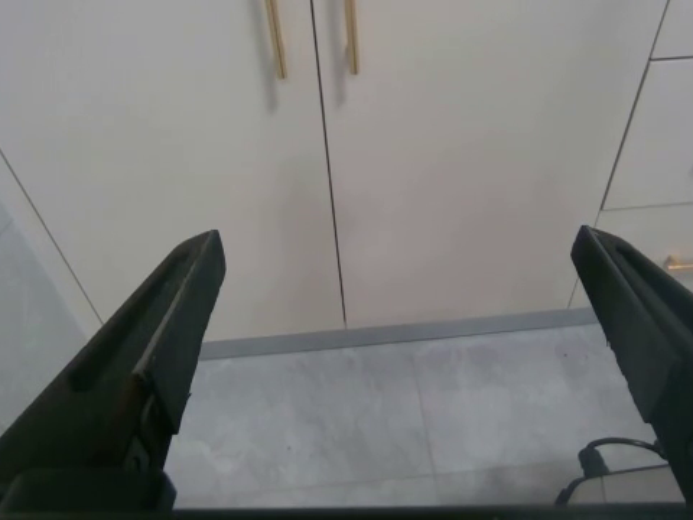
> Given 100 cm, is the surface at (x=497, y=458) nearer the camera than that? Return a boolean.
true
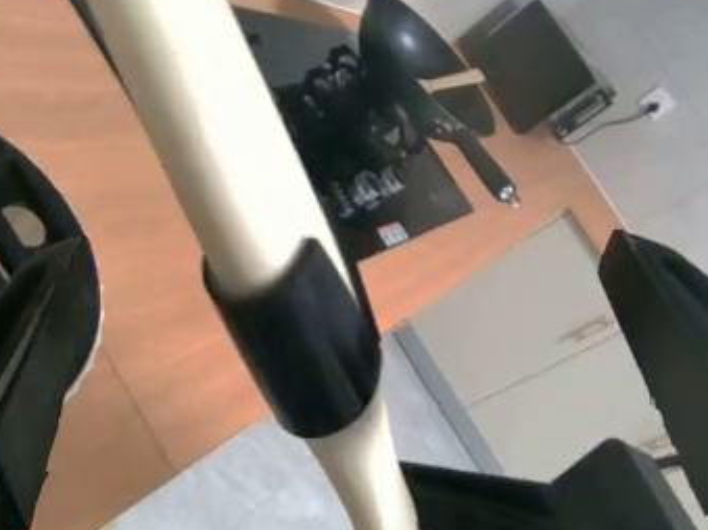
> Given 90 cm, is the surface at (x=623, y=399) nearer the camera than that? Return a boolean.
false
